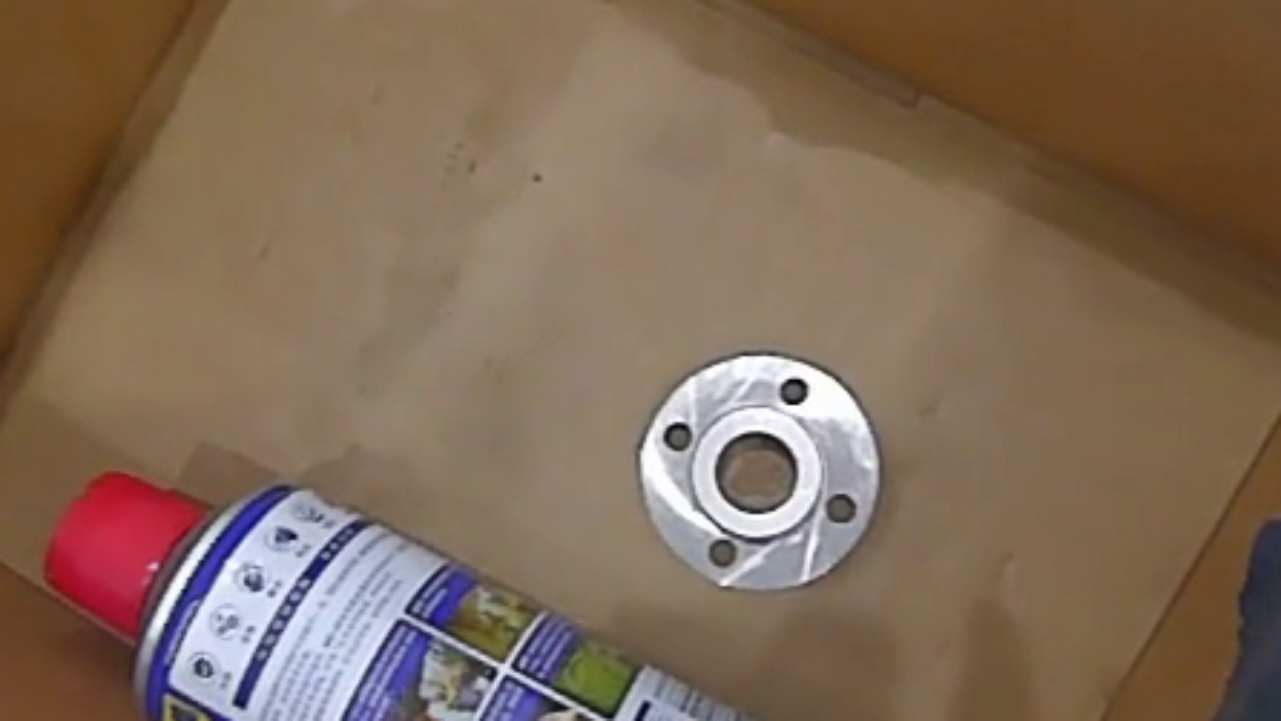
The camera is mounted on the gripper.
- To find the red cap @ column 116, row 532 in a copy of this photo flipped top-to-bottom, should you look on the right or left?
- Left
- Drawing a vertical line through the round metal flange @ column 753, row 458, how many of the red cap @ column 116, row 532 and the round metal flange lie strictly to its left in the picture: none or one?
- One
